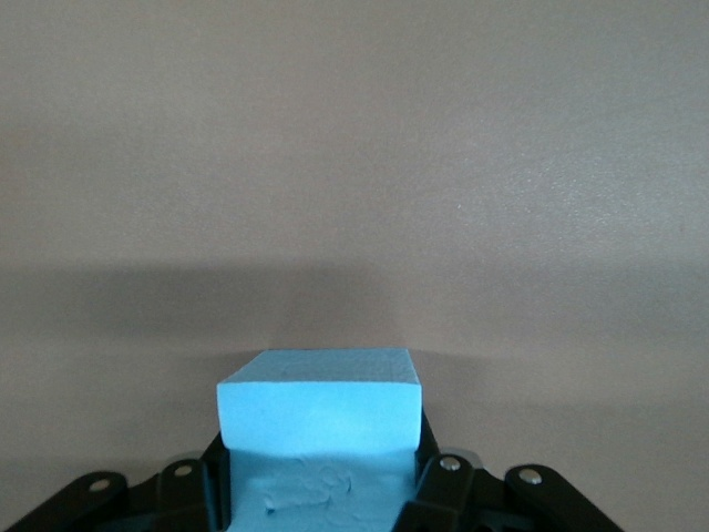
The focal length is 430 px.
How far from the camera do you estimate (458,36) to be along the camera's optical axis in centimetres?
17.0

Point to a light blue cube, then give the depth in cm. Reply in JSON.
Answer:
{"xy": [319, 426], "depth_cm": 12.2}

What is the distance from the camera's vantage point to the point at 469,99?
17.1 cm

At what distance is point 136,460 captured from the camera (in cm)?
18.6

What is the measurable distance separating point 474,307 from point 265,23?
0.473 ft

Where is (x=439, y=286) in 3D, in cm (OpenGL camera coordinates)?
(3.4, -0.8, -17.6)

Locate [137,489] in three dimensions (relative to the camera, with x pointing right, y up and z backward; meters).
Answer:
(-0.058, -0.059, -0.112)

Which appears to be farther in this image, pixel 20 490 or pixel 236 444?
pixel 20 490

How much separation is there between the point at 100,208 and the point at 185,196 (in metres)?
0.038

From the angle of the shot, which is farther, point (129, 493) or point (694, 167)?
point (694, 167)

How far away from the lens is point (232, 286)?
0.591 feet

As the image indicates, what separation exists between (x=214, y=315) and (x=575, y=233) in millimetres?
153

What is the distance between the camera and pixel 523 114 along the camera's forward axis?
0.559ft

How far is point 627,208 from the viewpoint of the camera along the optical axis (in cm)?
17.0

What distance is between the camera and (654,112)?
16.8 cm

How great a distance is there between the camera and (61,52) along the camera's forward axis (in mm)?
179

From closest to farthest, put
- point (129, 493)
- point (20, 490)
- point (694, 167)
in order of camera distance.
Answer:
1. point (129, 493)
2. point (694, 167)
3. point (20, 490)

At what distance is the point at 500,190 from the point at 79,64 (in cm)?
18.3
